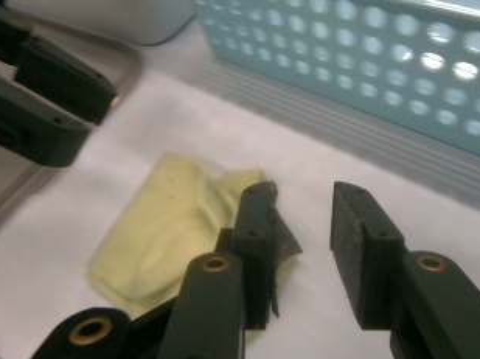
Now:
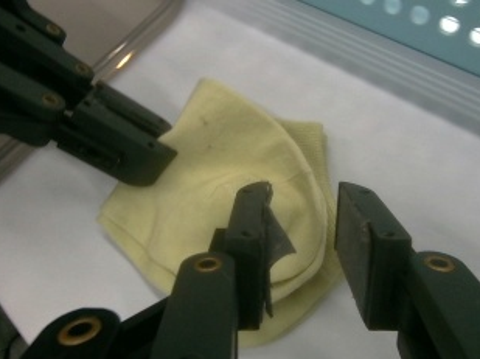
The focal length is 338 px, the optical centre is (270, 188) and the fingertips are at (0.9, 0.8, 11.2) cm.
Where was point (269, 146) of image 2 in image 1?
[221, 190]
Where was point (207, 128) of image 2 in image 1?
[172, 184]
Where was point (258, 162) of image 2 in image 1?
[217, 204]
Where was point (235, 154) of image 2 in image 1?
[194, 199]
